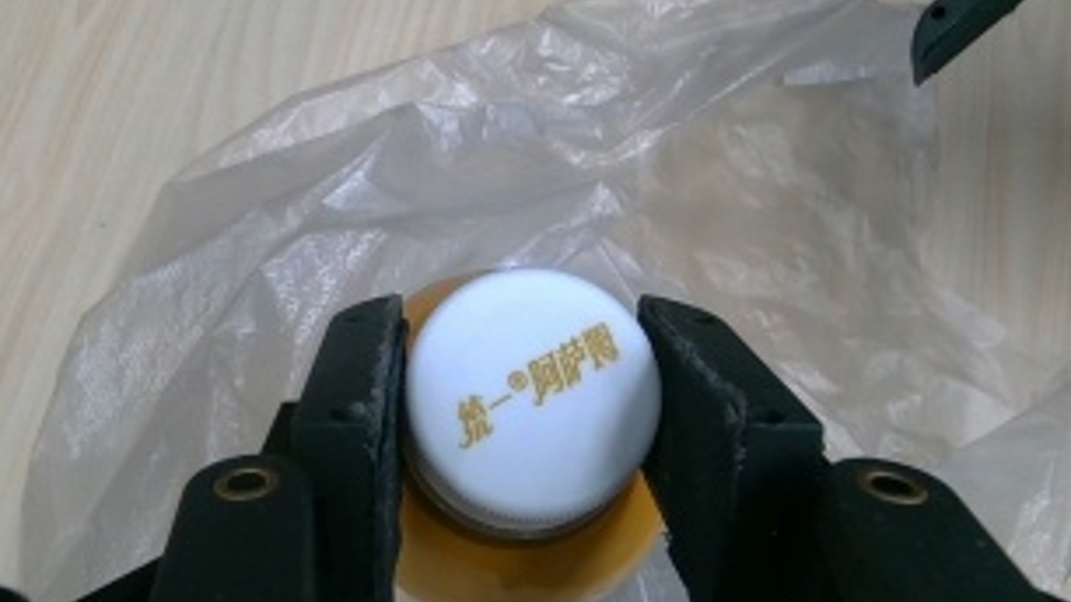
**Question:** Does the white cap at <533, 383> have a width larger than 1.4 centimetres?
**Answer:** yes

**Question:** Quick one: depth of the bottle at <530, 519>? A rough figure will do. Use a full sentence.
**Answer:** The camera's distance to the bottle at <530, 519> comes out to 9 centimetres.

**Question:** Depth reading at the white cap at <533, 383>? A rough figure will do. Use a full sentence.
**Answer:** The camera is separated from the white cap at <533, 383> by 9 centimetres.

